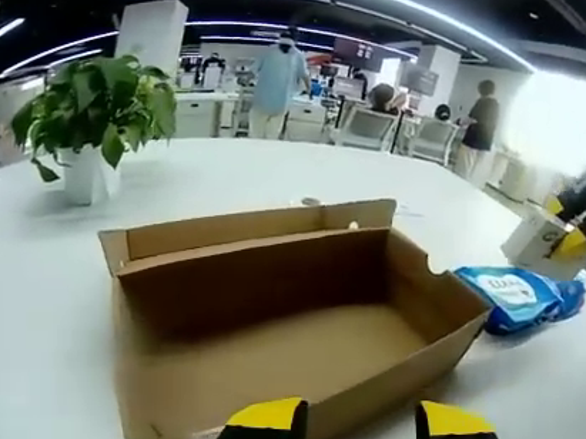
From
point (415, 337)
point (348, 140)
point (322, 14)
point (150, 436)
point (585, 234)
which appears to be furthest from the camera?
point (322, 14)

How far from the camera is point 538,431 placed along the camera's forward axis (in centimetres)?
16.5

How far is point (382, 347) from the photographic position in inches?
10.96

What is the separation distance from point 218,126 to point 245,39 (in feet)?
11.260

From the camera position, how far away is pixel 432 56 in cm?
450.4

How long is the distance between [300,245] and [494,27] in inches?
201.78

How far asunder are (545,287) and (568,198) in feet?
0.647

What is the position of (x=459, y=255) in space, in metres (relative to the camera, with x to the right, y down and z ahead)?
(0.298, 0.061, 0.478)

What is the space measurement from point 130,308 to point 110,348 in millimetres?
77

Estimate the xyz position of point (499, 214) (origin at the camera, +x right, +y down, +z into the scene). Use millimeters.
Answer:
(608, -34, 745)

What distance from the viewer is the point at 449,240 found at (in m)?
0.534

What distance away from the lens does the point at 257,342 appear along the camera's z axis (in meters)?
0.275

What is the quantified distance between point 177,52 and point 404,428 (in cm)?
592.3

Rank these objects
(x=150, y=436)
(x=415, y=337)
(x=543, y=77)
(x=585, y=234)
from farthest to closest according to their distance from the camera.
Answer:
(x=543, y=77), (x=415, y=337), (x=585, y=234), (x=150, y=436)

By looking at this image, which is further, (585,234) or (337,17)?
(337,17)

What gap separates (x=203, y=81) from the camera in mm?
4804

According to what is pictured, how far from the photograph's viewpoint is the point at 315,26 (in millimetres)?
5214

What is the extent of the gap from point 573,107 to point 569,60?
2.886ft

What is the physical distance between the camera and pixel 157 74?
0.549 m

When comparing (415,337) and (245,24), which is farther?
(245,24)

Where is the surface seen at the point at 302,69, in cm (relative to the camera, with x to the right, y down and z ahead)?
(2.4, -146.4, 267.5)

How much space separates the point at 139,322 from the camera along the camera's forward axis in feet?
0.765

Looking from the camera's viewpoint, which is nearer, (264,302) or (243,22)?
(264,302)
